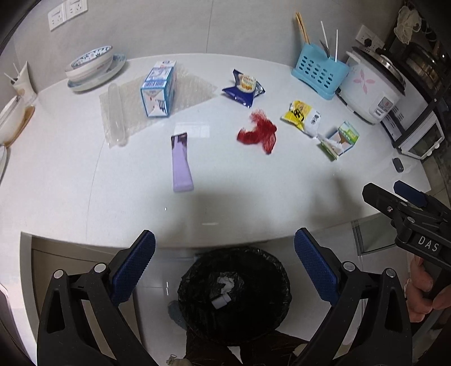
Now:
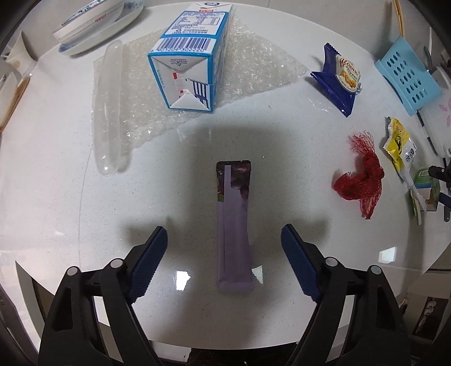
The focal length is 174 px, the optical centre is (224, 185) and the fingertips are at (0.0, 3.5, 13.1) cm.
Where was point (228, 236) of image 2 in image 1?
[177, 164]
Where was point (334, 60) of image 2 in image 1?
[238, 78]
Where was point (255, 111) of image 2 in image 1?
[191, 114]
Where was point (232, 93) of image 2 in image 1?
[178, 108]
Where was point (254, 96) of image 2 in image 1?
[190, 107]
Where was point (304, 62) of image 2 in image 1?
[221, 85]
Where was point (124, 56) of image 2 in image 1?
[120, 93]
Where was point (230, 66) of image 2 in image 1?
[178, 94]
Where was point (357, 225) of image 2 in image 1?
[261, 157]
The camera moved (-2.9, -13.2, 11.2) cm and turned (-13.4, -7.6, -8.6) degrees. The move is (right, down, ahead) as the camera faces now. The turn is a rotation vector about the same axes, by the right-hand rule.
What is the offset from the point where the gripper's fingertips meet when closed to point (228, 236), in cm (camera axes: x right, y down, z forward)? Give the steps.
Match in image 1: (177, 164)
Lens distortion: small
With the camera's turn undone = (177, 164) rotated by (13.4, 7.6, 8.6) degrees = (206, 116)
Disparity in y = 116 - 236 = -120 px
Pixels from centre = 116 - 185 = -69 px
Depth = (focal length × move down - pixels from centre × move ahead) / disparity = (174 × (-13.2) - (-69) × 11.2) / (-120) = (-2296.8 - (-772.8)) / (-120) = -1524 / (-120) = 12.7 cm
Right of the camera = (x - centre x) × depth / focal length = (228 - 224) × 12.7 / 174 = 0.3 cm
Down from the camera = (y - centre y) × depth / focal length = (236 - 185) × 12.7 / 174 = 3.7 cm
From the fingertips = (right, down, depth) - fingertips = (0.3, 3.7, 12.7) - (0.0, 3.5, 13.1) = (0.3, 0.2, -0.4) cm
Between the fingers? yes
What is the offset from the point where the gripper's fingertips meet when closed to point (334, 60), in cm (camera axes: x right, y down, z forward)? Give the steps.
Match in image 1: (238, 78)
Lens distortion: too large to triangulate
Depth ≈ 14.0 cm
Right of the camera ≈ 13.6 cm
Down from the camera ≈ -15.4 cm
From the fingertips = (right, down, depth) - fingertips = (13.6, -15.4, 14.0) - (0.0, 3.5, 13.1) = (13.6, -18.9, 0.9) cm
Between the fingers? no
